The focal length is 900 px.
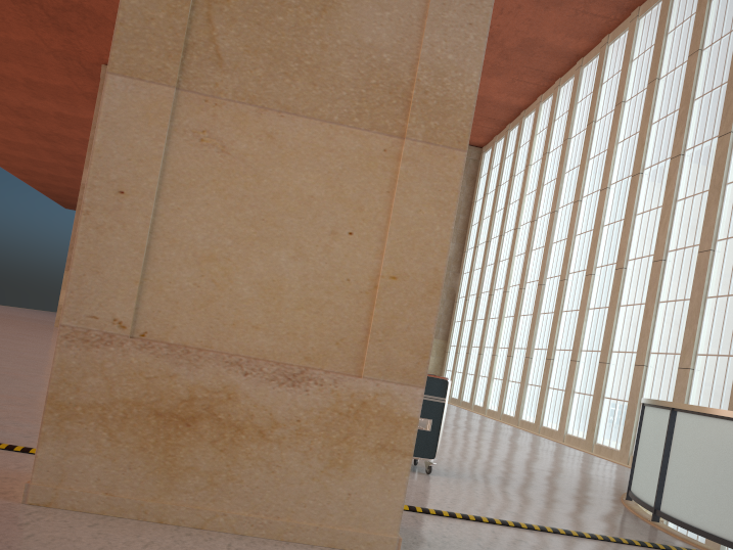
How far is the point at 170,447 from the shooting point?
7.42 meters

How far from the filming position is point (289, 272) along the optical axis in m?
7.65

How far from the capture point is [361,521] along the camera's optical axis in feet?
24.7

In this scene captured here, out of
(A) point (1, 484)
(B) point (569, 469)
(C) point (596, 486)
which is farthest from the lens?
(B) point (569, 469)

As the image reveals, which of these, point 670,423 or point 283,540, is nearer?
point 283,540

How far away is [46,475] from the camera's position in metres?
7.30

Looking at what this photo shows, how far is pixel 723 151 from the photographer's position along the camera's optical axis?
26390 mm

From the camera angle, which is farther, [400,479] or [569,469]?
[569,469]

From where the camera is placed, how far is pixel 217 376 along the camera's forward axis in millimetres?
7499

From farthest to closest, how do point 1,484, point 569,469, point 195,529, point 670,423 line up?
point 569,469
point 670,423
point 1,484
point 195,529

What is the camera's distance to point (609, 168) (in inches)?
1420

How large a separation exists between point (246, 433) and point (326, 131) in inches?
103

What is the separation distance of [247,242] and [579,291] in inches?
1225

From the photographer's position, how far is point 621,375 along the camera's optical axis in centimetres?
3082

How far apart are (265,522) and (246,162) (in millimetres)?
2999

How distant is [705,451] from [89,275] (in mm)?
8094

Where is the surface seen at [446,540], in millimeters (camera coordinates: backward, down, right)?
(-8656, 2594, 777)

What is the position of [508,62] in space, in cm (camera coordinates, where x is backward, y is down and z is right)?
(-4586, -1056, 712)

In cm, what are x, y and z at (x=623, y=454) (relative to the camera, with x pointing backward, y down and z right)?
(-2895, 588, 843)

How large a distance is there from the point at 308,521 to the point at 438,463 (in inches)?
335

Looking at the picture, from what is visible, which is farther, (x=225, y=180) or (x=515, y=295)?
(x=515, y=295)

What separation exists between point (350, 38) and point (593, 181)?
32.0 metres

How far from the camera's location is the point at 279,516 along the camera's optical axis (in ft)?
24.5
